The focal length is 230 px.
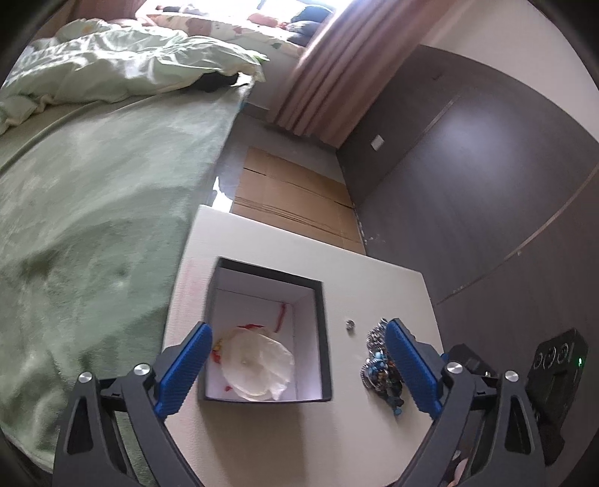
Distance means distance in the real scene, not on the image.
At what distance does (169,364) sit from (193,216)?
0.244 m

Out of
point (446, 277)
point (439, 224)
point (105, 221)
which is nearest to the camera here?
point (105, 221)

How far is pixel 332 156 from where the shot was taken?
166.9 cm

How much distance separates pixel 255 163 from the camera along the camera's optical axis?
1.150 metres

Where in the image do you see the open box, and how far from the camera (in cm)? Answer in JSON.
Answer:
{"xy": [322, 336], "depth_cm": 19.9}

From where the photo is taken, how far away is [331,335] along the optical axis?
269mm

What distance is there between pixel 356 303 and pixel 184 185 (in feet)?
0.974

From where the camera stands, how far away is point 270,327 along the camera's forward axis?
0.235 m

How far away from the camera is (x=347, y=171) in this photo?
4.914 ft

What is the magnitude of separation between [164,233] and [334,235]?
3.120 ft

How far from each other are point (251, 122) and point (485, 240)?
5.052 ft

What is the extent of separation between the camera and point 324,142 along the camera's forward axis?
160.3 centimetres

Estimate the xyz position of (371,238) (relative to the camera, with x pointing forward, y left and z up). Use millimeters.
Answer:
(1149, -375, 97)

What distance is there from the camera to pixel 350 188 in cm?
142.8

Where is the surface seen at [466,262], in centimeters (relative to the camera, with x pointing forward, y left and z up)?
(64.3, -57.8, -1.8)

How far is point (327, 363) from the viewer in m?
0.184

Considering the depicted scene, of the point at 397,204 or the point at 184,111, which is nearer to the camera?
the point at 184,111

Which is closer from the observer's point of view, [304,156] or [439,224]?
[439,224]
